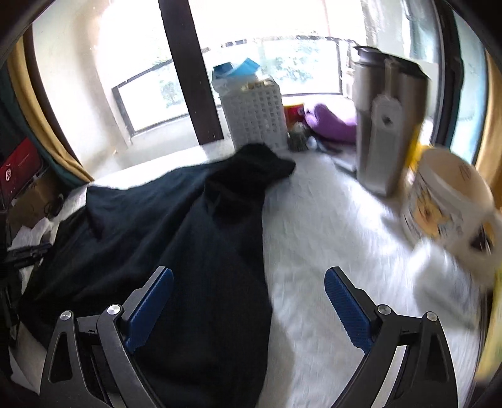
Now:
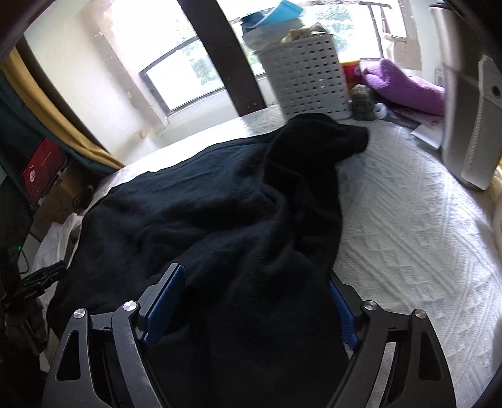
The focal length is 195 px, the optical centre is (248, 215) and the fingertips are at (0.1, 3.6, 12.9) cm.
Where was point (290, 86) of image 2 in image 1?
[242, 124]
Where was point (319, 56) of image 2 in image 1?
[266, 102]
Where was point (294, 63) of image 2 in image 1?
[247, 107]
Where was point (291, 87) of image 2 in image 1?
[243, 125]
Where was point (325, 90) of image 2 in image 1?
[268, 128]
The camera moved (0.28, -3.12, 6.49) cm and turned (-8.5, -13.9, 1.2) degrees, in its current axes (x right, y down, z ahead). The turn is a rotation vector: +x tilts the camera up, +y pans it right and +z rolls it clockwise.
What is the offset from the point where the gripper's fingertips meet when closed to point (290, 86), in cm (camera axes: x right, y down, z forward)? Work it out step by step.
In image 1: (242, 124)
Lens distortion: too large to triangulate
Depth ≈ 18.8 cm
Right of the camera ≈ 4.9 cm
Down from the camera ≈ -15.2 cm
Offset = (right, down, depth) − fingertips = (4.9, -15.2, 18.8) − (0.1, 3.6, 12.9) = (4.8, -18.8, 5.9) cm
Is that point where the fingertips would close? no
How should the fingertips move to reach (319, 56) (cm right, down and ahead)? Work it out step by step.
In image 1: (266, 102)
Lens distortion: too large to triangulate
Depth ≈ 14.7 cm
Right of the camera ≈ 7.6 cm
Down from the camera ≈ -17.4 cm
Offset = (right, down, depth) − fingertips = (7.6, -17.4, 14.7) − (0.1, 3.6, 12.9) = (7.5, -21.0, 1.8) cm
Is that point where the fingertips would close? no
